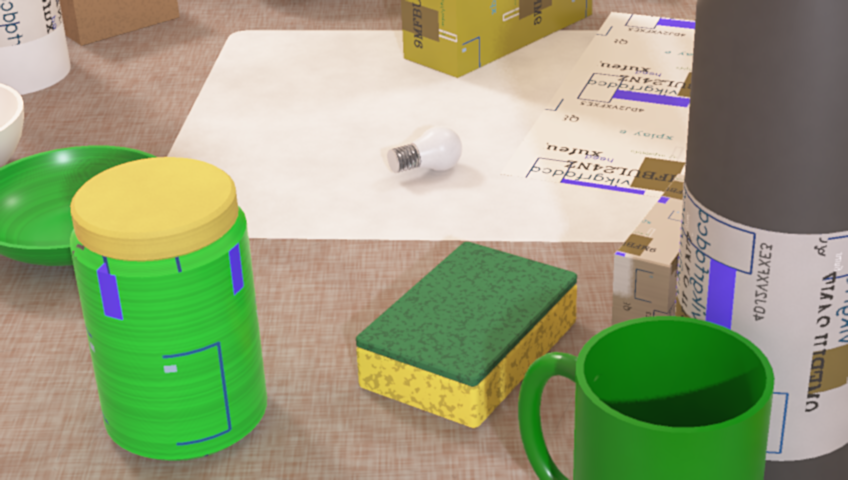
* **deeper of the mug near (660, 391) and the bulb near (428, 151):** bulb
* **less depth (the spot at pixel (587, 455) vs the sponge near (467, 332)):** spot at pixel (587, 455)
* **camera-nearest of the spot at pixel (800, 83) and the spot at pixel (444, 333):** spot at pixel (800, 83)
* **the jar near (169, 307) depth estimate (metres):** 0.637
* **viewer distance to the spot at pixel (47, 345) (metres):** 0.779
* **greater camera distance (the spot at pixel (515, 2), the spot at pixel (169, 352)):** spot at pixel (515, 2)
